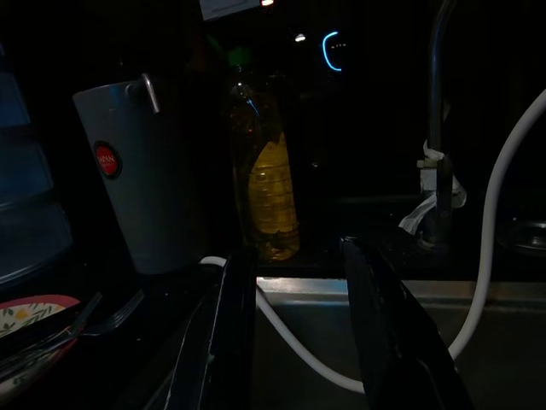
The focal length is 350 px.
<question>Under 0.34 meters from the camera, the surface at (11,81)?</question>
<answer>No</answer>
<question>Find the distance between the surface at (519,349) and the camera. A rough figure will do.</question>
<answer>0.34 meters</answer>
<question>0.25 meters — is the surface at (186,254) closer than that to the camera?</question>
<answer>No</answer>
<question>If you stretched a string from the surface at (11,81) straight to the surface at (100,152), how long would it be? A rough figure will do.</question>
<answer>0.24 meters</answer>
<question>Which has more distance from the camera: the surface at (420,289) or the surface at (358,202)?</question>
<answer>The surface at (358,202)</answer>
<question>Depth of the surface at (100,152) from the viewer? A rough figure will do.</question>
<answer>0.41 meters</answer>
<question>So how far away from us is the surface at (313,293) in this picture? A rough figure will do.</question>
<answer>0.40 meters</answer>
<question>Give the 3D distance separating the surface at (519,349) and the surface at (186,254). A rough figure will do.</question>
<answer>0.38 meters</answer>
